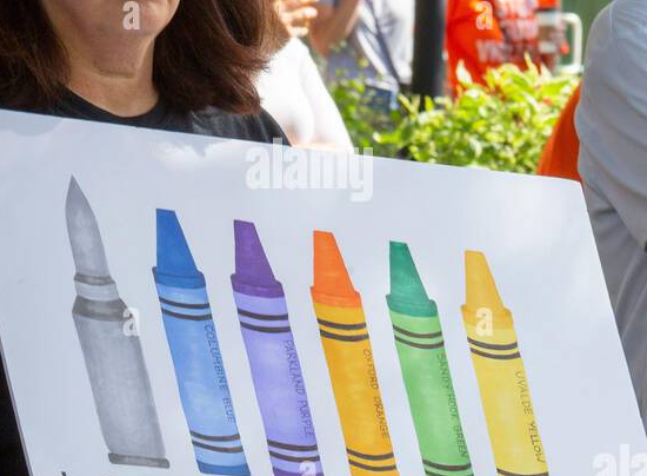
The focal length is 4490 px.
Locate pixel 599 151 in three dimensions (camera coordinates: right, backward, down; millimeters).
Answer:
(454, -7380, -142)

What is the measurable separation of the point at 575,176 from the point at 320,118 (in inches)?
73.0

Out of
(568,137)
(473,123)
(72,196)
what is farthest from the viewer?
(473,123)

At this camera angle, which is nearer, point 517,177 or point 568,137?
point 517,177

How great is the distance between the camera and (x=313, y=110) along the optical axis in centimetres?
1098

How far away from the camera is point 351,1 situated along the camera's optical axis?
19.5 metres

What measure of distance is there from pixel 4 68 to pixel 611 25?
2.01 m

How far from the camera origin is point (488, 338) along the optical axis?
19.4 feet

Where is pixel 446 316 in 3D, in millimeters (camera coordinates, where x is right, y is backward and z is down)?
(161, -5860, 102)

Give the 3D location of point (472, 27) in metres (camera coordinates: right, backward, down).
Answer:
(0.69, -20.92, -0.98)

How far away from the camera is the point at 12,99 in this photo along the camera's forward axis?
5619 millimetres

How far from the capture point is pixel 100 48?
578cm

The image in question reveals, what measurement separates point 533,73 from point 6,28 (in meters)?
13.5

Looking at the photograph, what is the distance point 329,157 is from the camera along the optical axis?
588 cm

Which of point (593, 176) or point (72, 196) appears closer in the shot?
point (72, 196)

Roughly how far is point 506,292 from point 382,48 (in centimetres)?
1443

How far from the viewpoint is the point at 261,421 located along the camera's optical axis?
17.9 feet

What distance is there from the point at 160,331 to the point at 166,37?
28.7 inches

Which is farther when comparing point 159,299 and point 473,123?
point 473,123

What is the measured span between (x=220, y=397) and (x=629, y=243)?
1.96m

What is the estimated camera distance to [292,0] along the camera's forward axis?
1372cm

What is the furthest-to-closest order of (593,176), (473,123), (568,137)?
(473,123)
(568,137)
(593,176)

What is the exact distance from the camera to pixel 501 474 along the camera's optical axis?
5.72m
